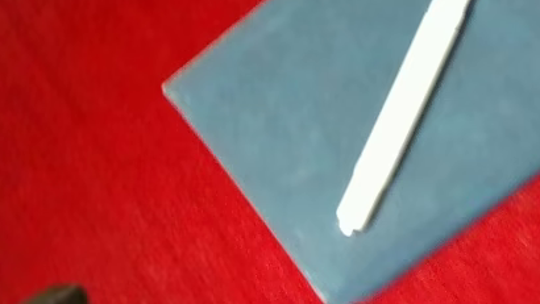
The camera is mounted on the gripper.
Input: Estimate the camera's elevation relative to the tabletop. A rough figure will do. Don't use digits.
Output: Forty-one centimetres.
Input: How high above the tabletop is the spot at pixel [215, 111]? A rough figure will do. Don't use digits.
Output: Two centimetres.
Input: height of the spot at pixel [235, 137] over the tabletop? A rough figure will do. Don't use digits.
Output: Two centimetres.
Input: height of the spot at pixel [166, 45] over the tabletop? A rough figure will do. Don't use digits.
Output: Zero centimetres.
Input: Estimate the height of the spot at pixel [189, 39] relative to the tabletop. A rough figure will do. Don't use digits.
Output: Zero centimetres.
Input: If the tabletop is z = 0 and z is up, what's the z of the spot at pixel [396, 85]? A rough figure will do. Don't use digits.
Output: Three centimetres.
